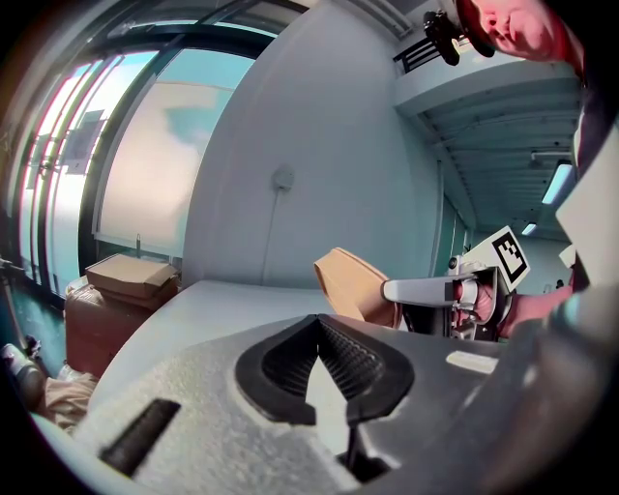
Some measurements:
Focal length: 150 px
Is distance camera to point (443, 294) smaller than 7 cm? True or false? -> False.
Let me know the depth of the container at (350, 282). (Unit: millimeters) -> 185
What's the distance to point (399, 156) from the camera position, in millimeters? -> 1032
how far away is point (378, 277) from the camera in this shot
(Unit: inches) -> 7
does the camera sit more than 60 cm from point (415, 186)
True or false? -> True.
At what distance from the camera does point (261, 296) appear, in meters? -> 0.52
